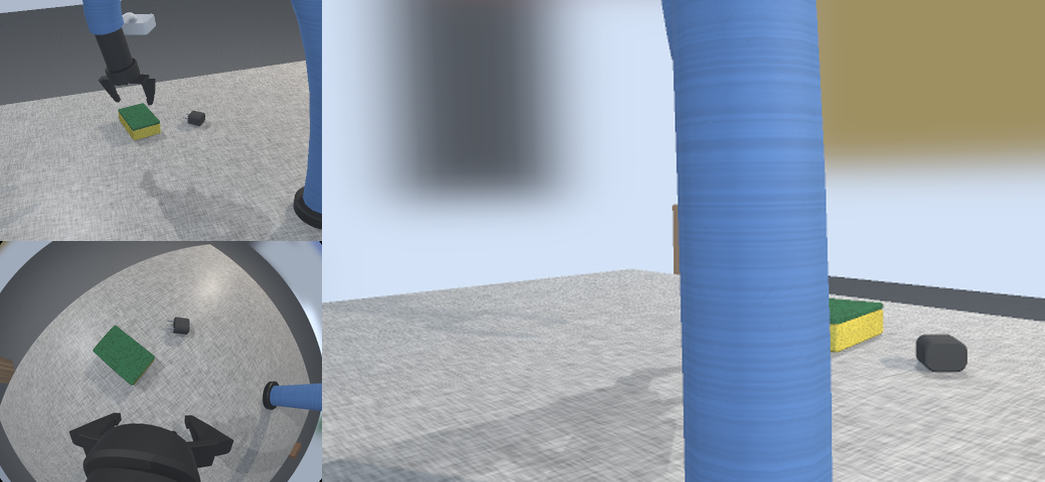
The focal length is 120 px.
Question: I want to know how far the spot at pixel (x=182, y=430) is from the camera.
Answer: Roughly 0.24 metres

Question: distance from camera to the sponge located at (x=123, y=354)?
Answer: Roughly 0.22 metres

Question: The charger located at (x=179, y=326) — depth?
Answer: Roughly 0.25 metres

